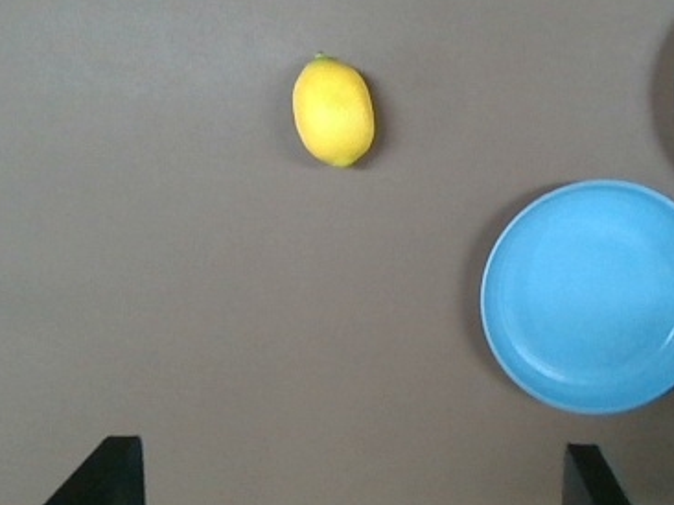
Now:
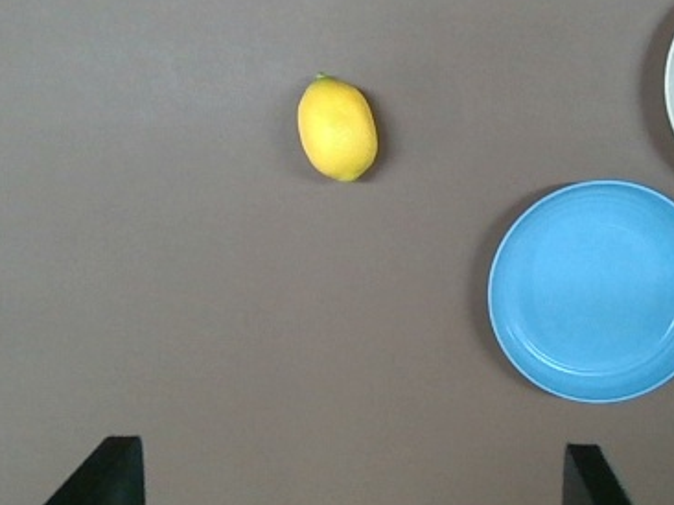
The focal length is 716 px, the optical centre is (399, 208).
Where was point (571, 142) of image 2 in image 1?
[577, 140]
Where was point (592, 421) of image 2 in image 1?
[582, 431]
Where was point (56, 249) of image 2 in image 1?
[35, 221]
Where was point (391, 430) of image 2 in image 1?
[373, 428]
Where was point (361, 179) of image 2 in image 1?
[356, 166]
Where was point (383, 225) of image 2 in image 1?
[376, 215]
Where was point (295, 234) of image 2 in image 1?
[284, 220]
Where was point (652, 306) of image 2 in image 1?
[651, 315]
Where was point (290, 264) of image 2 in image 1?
[277, 250]
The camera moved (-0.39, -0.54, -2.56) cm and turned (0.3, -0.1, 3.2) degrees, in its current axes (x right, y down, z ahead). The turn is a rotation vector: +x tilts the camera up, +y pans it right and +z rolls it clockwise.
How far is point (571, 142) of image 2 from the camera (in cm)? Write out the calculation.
In image 1: (577, 140)
Lens distortion: small
Without the rotation = (577, 140) rotated by (-0.3, 0.1, -3.2) degrees = (574, 134)
Disparity in y = 134 - 142 = -8 px, too small to triangulate
Estimated depth ≈ 62.9 cm
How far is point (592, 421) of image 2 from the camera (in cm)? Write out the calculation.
In image 1: (582, 431)
Lens distortion: small
Without the rotation = (582, 431) rotated by (-0.3, 0.1, -3.2) degrees = (596, 425)
Disparity in x = 596 - 592 = 4 px, too small to triangulate
Estimated depth ≈ 65.9 cm
